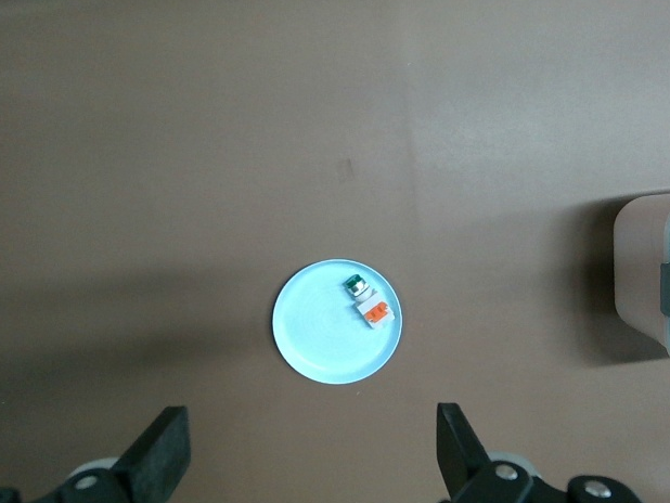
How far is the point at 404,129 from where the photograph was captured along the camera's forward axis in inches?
22.94

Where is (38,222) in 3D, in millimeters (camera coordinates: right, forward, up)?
(-412, 585, 40)

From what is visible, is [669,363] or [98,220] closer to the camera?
[98,220]

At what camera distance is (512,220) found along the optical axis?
0.602 m

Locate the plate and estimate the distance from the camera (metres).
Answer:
[316,326], 0.610 metres

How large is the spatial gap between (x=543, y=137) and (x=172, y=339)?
0.606 meters

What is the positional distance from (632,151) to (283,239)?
51.7cm

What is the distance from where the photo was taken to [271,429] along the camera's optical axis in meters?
0.634

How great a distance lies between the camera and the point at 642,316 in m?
0.541

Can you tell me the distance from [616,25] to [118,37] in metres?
0.675

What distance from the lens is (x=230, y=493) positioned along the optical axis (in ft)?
2.116

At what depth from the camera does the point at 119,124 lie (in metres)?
0.572

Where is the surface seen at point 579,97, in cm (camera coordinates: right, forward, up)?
(34.4, 58.3, 21.7)

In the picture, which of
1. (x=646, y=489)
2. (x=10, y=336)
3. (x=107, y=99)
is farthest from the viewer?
(x=646, y=489)

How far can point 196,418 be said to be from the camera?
0.628m

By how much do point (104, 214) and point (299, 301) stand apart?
0.298 meters

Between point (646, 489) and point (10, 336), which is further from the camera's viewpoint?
point (646, 489)

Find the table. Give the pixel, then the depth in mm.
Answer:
(311, 467), 643 mm

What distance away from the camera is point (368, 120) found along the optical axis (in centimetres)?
58.0
